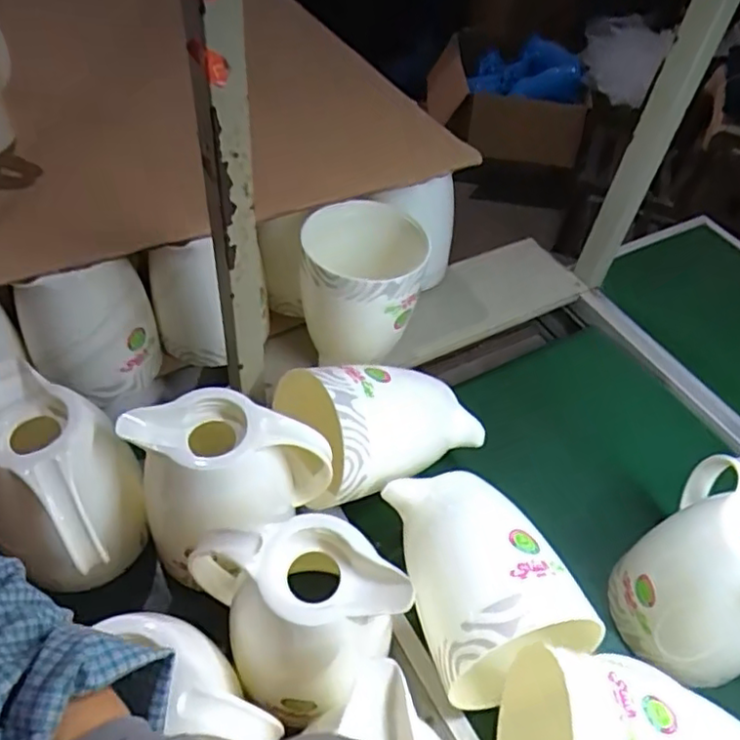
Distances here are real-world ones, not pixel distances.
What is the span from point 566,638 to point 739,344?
72.2 cm

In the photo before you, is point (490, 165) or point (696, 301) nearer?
point (696, 301)

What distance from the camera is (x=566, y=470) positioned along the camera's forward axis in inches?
34.45

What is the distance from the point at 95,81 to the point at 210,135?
0.841ft

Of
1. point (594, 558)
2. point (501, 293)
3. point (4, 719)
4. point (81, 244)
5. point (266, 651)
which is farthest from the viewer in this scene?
point (501, 293)

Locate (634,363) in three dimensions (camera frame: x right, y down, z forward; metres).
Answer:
(0.365, -0.009, 0.880)

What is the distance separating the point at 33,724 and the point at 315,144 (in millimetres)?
812

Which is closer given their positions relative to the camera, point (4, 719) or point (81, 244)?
point (4, 719)

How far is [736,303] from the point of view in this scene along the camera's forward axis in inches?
42.06

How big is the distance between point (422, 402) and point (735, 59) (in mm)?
2119

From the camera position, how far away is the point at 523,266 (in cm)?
100.3

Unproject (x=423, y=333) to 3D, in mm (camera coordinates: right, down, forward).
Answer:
(70, -48, 843)

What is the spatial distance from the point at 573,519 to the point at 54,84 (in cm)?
84.4

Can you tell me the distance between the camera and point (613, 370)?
877 millimetres

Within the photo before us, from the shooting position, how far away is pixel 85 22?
557 millimetres

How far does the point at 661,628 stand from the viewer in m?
0.62

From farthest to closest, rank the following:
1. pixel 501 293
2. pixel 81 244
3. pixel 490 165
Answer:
1. pixel 490 165
2. pixel 501 293
3. pixel 81 244

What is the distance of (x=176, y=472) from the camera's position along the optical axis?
543mm

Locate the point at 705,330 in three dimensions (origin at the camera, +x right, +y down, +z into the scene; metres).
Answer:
(0.574, -0.068, 1.091)

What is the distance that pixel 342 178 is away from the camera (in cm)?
101.0

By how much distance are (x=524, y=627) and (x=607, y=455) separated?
423 millimetres

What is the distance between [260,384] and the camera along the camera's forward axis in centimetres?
81.4

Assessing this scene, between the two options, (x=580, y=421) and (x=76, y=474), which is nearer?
(x=76, y=474)
